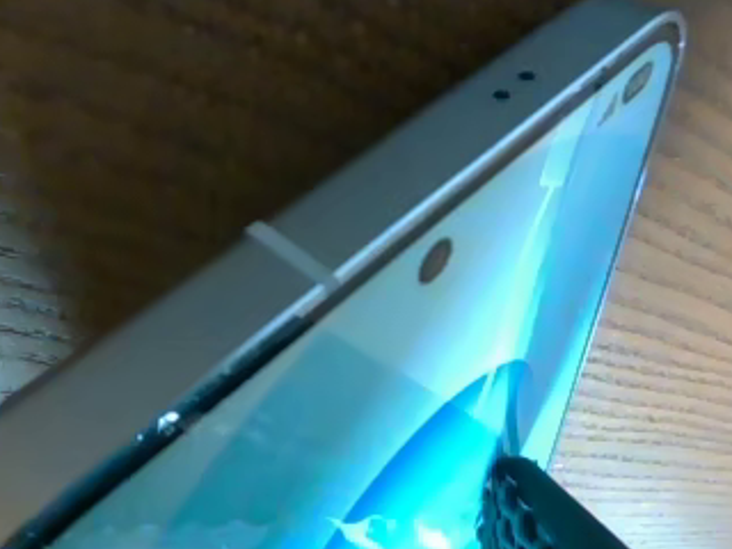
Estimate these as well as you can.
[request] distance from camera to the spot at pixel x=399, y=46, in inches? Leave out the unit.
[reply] 2.5
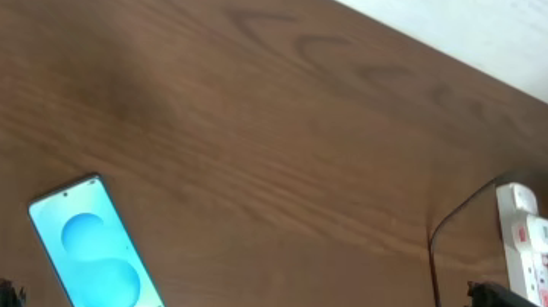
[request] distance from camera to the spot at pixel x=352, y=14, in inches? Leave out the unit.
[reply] 28.3
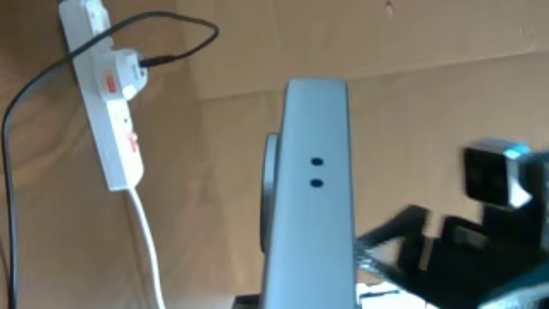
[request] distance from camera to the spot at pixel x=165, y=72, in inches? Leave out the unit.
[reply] 33.9
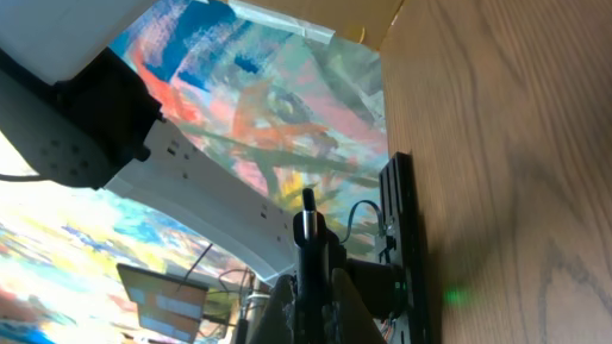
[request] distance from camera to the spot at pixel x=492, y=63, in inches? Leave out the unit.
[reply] 16.6
